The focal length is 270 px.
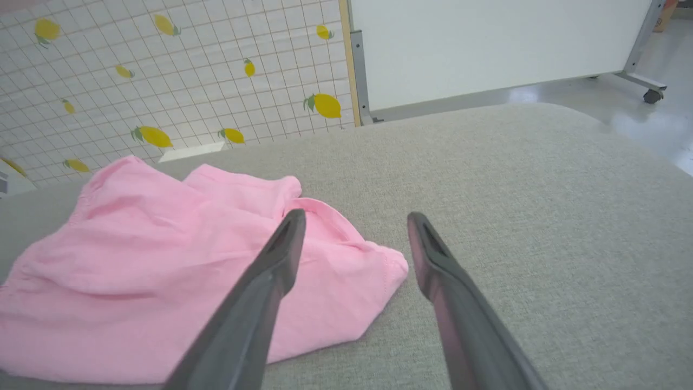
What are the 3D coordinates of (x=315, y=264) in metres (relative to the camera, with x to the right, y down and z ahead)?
(-0.021, 0.050, 0.187)

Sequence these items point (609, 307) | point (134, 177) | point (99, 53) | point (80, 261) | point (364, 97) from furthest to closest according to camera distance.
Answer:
point (364, 97) → point (99, 53) → point (134, 177) → point (80, 261) → point (609, 307)

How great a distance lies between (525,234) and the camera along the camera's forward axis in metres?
0.217

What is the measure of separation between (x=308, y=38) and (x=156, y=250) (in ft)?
2.350

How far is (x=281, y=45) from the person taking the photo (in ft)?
2.463

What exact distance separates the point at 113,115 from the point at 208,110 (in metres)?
0.300

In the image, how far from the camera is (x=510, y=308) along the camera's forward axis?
0.175 meters

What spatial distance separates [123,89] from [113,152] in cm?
25.7

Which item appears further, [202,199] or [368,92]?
[368,92]

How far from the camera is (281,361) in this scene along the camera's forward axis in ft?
0.565

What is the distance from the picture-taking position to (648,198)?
231 mm

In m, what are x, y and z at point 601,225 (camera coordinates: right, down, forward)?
(0.211, 0.026, 0.215)

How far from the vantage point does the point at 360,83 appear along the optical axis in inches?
38.69

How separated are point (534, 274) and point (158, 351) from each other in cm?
26.9

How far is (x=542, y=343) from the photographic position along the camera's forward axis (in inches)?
6.25

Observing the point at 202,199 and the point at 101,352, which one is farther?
the point at 202,199

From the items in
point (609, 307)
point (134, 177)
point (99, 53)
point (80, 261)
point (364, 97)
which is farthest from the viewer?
point (364, 97)

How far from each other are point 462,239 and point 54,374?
0.317 meters

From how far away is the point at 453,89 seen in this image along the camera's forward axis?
1054 mm

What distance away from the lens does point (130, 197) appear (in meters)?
0.229

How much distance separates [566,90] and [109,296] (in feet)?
4.995

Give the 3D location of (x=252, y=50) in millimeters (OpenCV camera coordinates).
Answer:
(-268, -406, 750)

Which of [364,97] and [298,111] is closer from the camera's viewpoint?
[298,111]
